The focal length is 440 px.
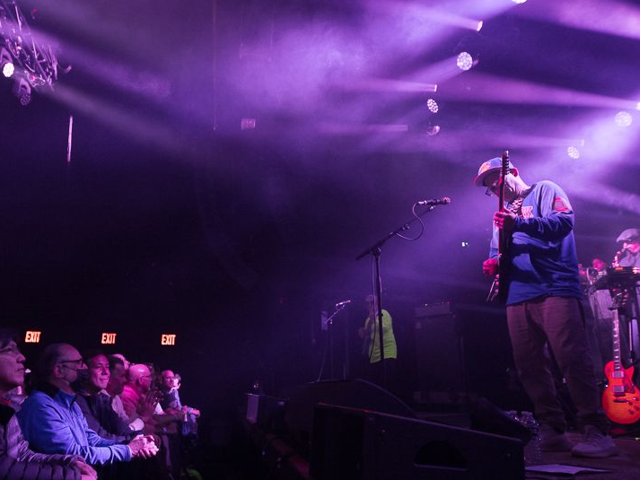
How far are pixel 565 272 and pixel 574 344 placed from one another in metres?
0.47

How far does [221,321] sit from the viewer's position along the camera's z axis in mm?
10533

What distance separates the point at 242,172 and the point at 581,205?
6373mm

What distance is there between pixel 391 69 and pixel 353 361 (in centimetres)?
495

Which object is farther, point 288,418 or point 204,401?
point 204,401

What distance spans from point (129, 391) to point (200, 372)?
3.78 m

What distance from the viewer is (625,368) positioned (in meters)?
5.24

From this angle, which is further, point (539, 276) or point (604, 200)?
point (604, 200)

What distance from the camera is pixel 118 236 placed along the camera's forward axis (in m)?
9.48

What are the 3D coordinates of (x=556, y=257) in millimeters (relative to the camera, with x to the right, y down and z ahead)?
(1571, 124, 3084)

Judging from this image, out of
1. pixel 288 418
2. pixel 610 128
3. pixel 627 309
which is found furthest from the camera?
pixel 610 128

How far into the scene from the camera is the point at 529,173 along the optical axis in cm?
807

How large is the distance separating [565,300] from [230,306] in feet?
28.1

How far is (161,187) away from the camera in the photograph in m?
9.41

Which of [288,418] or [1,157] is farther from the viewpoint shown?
[1,157]

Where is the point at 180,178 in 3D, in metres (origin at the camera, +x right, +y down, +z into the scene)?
(-3.09, -1.33, 9.32)

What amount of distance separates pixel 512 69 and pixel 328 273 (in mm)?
4275

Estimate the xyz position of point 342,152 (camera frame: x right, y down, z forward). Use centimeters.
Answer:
(33, -143, 729)

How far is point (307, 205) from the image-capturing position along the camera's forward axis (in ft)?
24.6

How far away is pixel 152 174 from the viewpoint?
9231 mm

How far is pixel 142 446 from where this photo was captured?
11.5 feet

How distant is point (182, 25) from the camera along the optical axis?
22.0ft

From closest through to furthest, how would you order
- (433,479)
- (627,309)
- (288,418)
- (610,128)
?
(433,479) → (288,418) → (627,309) → (610,128)
